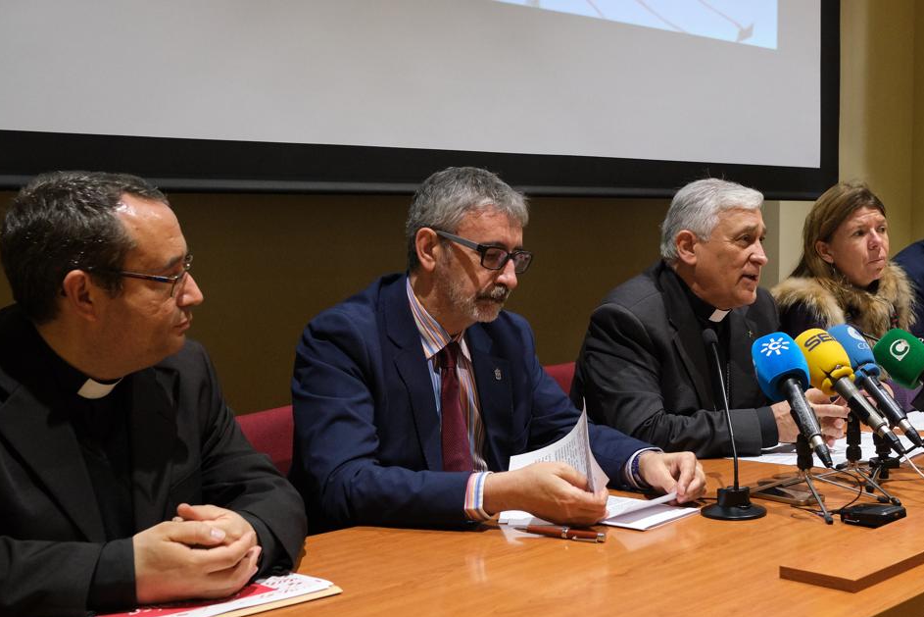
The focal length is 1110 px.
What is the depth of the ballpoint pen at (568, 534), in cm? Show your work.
Edges: (520, 528), (606, 538)
True size parallel to the image plane ~ 15.1 cm
Size in pixels = sqrt((606 - 520)**2 + (538 - 528)**2) = 87 px
Distance from the camera = focal length * true size / size in pixels = 1110 * 15.1 / 87 = 192.7 cm
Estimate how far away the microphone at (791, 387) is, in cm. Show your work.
Edges: (790, 336), (824, 466)
True size parallel to the image plane ~ 24.2 cm
Size in pixels = sqrt((824 - 790)**2 + (466 - 336)**2) = 134 px
Distance from the camera = focal length * true size / size in pixels = 1110 * 24.2 / 134 = 200.5 cm
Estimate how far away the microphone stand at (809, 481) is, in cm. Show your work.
Edges: (799, 435), (827, 524)
True size parallel to the image plane ~ 16.9 cm
Size in pixels = sqrt((827 - 799)**2 + (524 - 435)**2) = 93 px
Distance from the camera = focal length * true size / size in pixels = 1110 * 16.9 / 93 = 201.7 cm
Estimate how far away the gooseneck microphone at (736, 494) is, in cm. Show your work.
Edges: (712, 330), (712, 519)
True size parallel to the image plane ~ 35.4 cm
Size in pixels = 519 - 330 = 189 px
Distance from the camera = focal length * true size / size in pixels = 1110 * 35.4 / 189 = 207.9 cm
